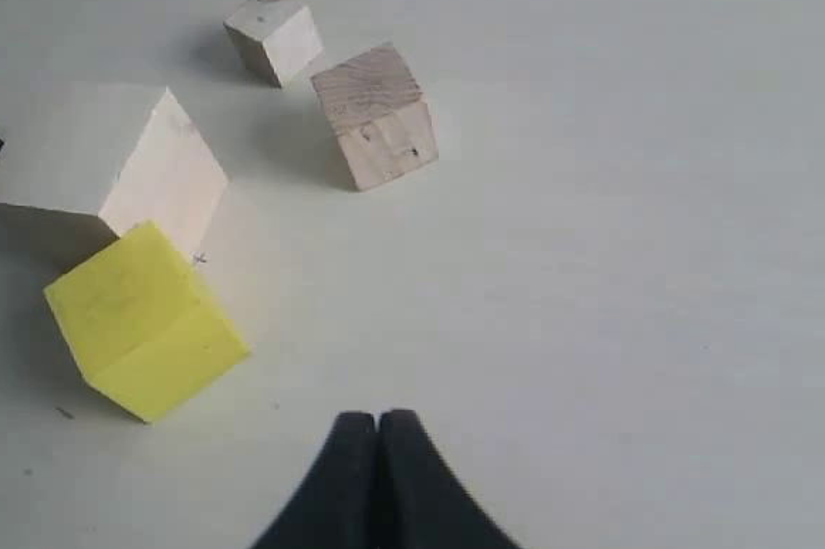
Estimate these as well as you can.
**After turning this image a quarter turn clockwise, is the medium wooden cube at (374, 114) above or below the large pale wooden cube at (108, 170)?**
below

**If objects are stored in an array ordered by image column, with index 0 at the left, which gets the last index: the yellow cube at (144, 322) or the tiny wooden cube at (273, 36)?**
the tiny wooden cube

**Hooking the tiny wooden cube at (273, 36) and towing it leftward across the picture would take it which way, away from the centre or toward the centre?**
away from the centre

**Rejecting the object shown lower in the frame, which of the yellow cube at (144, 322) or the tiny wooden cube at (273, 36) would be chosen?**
the tiny wooden cube

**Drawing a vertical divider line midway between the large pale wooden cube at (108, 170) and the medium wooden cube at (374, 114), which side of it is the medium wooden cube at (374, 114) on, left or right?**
right

